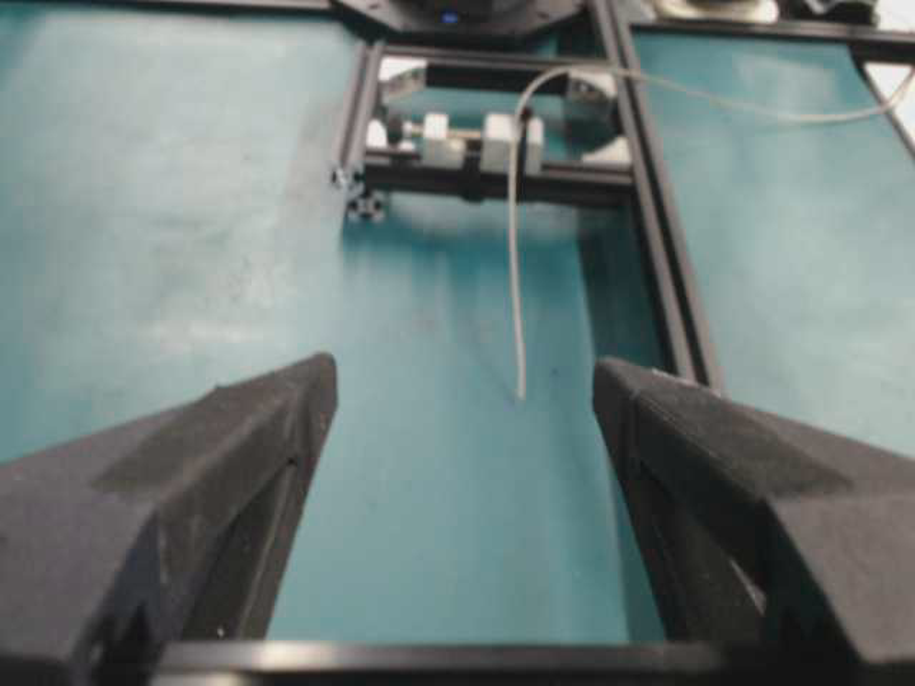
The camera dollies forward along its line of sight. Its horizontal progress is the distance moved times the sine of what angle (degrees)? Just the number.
46
